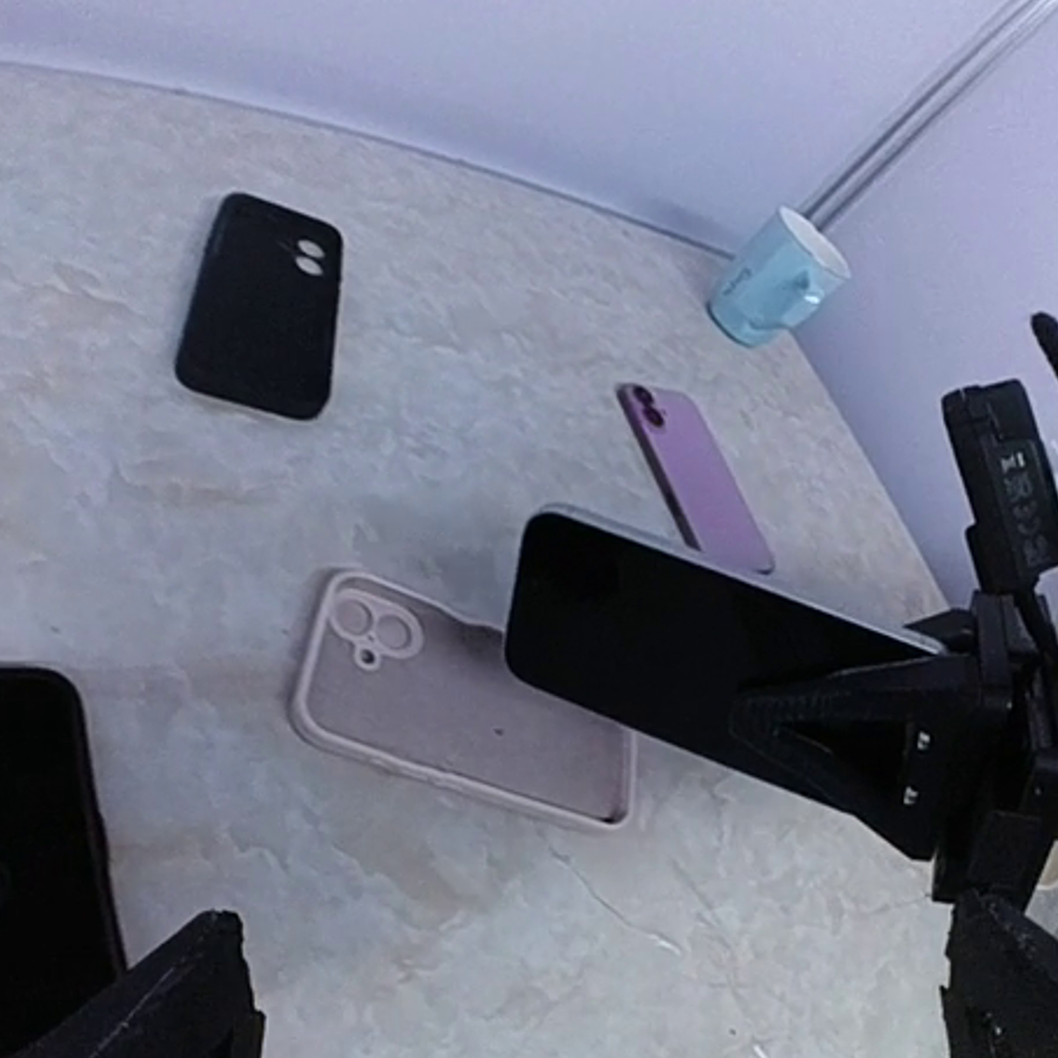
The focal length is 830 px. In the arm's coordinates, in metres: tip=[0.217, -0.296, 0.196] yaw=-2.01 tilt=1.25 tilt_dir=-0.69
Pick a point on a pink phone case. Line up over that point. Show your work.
Pink phone case: pixel (407, 690)
Spot straight below the gripper: (240, 1042)
Gap right in the picture ≈ 0.043 m
Gap up in the picture ≈ 0.147 m
Picture right, in the arm's axes = (cos(yaw), sin(yaw)) = (cos(-2.01), sin(-2.01)) = (-0.425, -0.905)
Picture up, in the arm's axes = (-sin(yaw), cos(yaw)) = (0.905, -0.425)
Move = gap right * picture right + gap up * picture up = 0.043 * (-0.425, -0.905) + 0.147 * (0.905, -0.425) = (0.115, -0.101) m
Target = tip + move = (0.217, -0.296) + (0.115, -0.101) = (0.332, -0.397) m
Distance to move = sqrt(0.115^2 + (-0.101)^2) = 0.153 m
Lined up already (within 0.02 m)? 0.153 >= 0.02, so no
